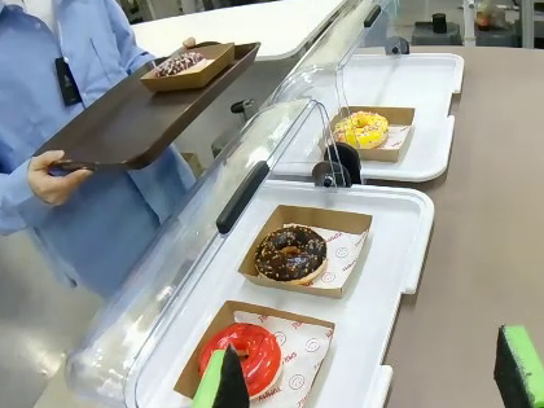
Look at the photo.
Q1. how far between the spot at 359,139 and the spot at 184,403
[centimeters] Format: JSON
A1. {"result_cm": 48.9}

Q2. What depth would a depth sensor at the camera report for the paper liners @ 302,358? [centimeters] Format: JSON
A2. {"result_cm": 49.5}

Q3. From this vantage point, how far off is the spot at 245,236? [centimeters] Format: JSON
A3. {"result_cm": 66.5}

Q4. How far does the spot at 359,139 lie from the point of view of this shot? [centimeters] Format: JSON
A4. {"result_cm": 75.6}

Q5. Range to the spot at 501,122? [centimeters] Format: JSON
A5. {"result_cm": 75.1}

